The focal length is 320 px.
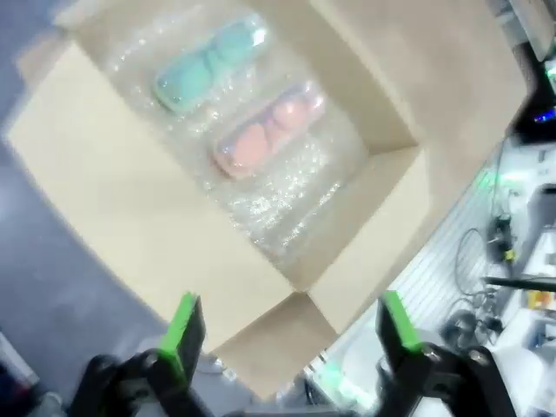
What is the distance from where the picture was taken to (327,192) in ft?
1.460

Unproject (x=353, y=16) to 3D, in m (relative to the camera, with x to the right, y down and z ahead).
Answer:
(0.130, -0.339, 0.457)

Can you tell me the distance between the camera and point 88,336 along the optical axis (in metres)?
0.423

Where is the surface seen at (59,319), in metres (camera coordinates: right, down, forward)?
(-0.351, 0.170, 0.402)

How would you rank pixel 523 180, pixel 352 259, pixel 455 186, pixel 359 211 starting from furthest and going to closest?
pixel 523 180
pixel 455 186
pixel 359 211
pixel 352 259

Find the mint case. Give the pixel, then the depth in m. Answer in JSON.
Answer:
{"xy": [209, 65], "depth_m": 0.375}

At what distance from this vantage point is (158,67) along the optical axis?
0.349 m

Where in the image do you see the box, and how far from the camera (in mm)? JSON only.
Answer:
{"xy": [114, 200], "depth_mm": 249}

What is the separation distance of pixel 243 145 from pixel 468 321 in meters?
0.837

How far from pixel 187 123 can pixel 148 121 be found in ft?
0.160

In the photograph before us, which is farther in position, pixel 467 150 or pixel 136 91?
pixel 467 150

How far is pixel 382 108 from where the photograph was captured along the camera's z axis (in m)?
0.417

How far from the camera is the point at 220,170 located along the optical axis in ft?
1.260

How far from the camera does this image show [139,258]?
25.8 cm

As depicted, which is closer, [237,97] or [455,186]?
[237,97]

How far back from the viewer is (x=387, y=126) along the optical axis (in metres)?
0.426

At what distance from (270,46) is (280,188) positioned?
207mm

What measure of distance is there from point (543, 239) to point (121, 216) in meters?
1.478

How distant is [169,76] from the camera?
0.355 metres
